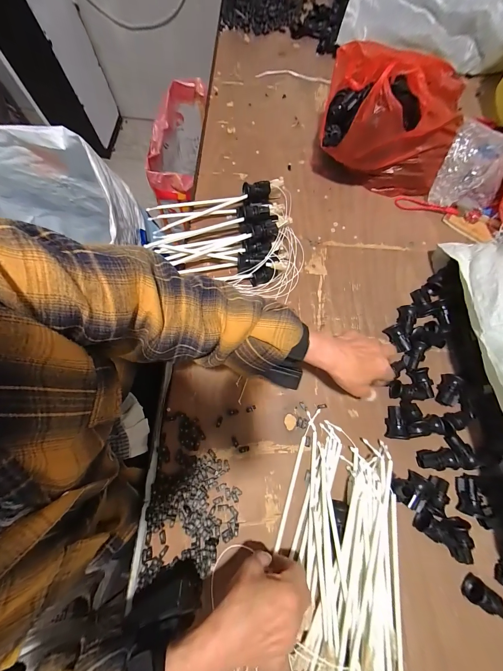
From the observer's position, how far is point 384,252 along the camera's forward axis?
1.598 feet

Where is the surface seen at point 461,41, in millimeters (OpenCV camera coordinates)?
(474, -663, 587)

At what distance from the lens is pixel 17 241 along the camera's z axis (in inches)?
6.97

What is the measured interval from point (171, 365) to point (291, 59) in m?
0.773

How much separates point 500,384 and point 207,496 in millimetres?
422

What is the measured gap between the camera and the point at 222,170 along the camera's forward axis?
1.691 ft

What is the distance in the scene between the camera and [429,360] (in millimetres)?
441

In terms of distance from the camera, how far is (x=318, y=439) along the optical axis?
390 mm

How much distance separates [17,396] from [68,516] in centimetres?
12.9

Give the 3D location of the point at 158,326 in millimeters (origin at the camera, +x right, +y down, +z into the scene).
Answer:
(-88, -9, 247)

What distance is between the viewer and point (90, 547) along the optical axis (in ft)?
0.748

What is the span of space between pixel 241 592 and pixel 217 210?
0.531 metres

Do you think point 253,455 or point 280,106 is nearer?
point 253,455

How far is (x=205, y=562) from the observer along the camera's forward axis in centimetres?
33.6

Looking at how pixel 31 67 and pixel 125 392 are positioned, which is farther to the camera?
pixel 31 67

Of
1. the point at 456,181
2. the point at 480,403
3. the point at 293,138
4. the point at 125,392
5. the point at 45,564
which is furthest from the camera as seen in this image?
the point at 293,138

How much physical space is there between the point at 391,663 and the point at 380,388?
32.4 centimetres

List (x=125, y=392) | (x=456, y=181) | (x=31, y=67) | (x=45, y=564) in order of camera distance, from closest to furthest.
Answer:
(x=45, y=564)
(x=125, y=392)
(x=456, y=181)
(x=31, y=67)

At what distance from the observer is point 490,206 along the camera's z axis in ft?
1.565

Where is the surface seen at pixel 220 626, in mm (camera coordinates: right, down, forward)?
(-29, 270, 242)

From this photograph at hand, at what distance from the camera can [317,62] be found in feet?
2.039

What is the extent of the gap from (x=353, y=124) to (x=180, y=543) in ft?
2.137

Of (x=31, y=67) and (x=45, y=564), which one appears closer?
(x=45, y=564)
